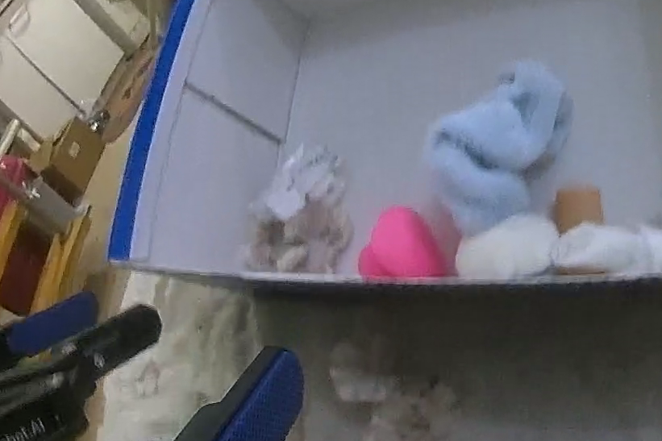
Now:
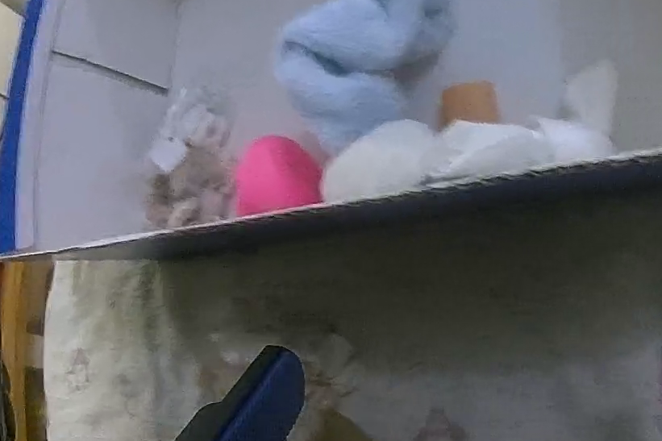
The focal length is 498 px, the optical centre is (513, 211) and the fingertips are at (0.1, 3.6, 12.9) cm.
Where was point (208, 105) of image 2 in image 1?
[331, 165]
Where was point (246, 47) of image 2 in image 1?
[369, 118]
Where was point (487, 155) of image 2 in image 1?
[600, 253]
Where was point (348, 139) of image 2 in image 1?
[485, 225]
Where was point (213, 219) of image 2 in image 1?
[327, 270]
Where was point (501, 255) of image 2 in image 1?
[592, 334]
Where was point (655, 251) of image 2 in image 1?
out of view
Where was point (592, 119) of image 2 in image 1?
out of view
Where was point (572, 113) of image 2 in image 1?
out of view
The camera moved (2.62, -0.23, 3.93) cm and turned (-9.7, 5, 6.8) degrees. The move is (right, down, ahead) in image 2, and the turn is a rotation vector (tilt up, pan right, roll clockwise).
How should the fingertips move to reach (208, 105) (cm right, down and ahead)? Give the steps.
In image 1: (331, 165)
Lens distortion: too large to triangulate
Depth ≈ 23.4 cm
Right of the camera ≈ -16.9 cm
Down from the camera ≈ -5.9 cm
Offset = (right, down, depth) - fingertips = (-16.9, -5.9, 23.4) - (0.1, 3.6, 12.9) = (-17.0, -9.5, 10.5) cm
Would the fingertips close on that exact spot? no
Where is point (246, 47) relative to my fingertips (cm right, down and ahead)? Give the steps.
In image 1: (369, 118)
Lens distortion: too large to triangulate
Depth ≈ 24.7 cm
Right of the camera ≈ -15.4 cm
Down from the camera ≈ -9.5 cm
Offset = (right, down, depth) - fingertips = (-15.4, -9.5, 24.7) - (0.1, 3.6, 12.9) = (-15.5, -13.1, 11.8) cm
Would the fingertips close on that exact spot? no
